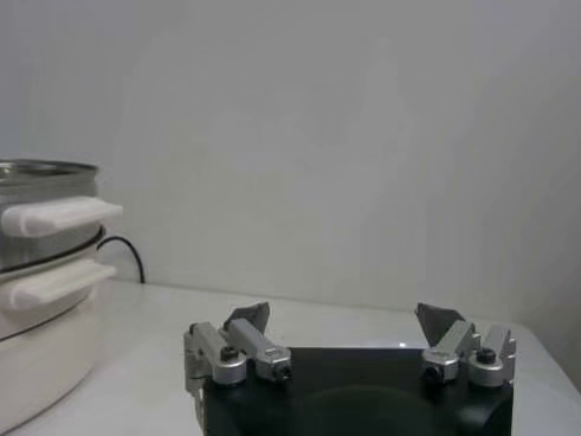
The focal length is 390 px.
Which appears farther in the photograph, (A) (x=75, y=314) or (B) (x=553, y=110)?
(B) (x=553, y=110)

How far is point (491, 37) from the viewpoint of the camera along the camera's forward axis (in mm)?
510

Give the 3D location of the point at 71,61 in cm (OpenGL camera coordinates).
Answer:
(-36.0, 25.9, -67.4)

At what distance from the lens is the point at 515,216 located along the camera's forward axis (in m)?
0.547

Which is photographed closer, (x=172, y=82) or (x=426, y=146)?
(x=426, y=146)

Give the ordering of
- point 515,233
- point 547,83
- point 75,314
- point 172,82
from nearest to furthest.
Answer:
1. point 75,314
2. point 547,83
3. point 515,233
4. point 172,82

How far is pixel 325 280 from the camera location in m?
0.638

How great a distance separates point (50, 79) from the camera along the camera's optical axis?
2.266 ft

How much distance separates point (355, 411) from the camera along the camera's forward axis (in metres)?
0.124

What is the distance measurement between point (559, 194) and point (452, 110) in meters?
0.198

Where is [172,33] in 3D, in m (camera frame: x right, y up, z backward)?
(-0.183, 0.287, -0.622)

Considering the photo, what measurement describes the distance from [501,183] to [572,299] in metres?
0.214

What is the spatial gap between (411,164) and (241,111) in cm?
27.4

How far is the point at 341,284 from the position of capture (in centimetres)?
63.3

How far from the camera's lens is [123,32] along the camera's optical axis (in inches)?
25.24

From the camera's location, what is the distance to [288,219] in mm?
632

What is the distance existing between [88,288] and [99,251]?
0.321 meters

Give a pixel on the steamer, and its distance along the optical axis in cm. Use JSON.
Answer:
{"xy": [2, 242], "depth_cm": 31.9}
